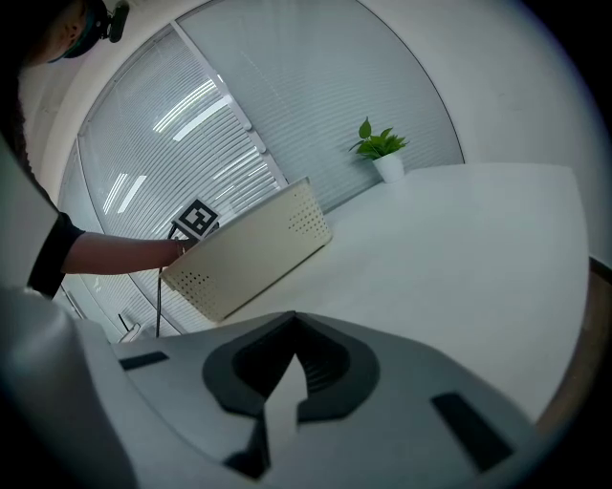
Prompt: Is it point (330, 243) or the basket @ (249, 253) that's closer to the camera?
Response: basket @ (249, 253)

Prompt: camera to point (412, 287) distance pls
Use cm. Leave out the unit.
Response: 11.6

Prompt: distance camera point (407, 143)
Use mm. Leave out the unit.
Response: 495

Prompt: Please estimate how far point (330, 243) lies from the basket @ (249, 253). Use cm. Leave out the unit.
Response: 16.2

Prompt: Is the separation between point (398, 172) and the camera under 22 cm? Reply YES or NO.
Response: NO

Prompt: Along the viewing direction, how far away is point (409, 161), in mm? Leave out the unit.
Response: 524

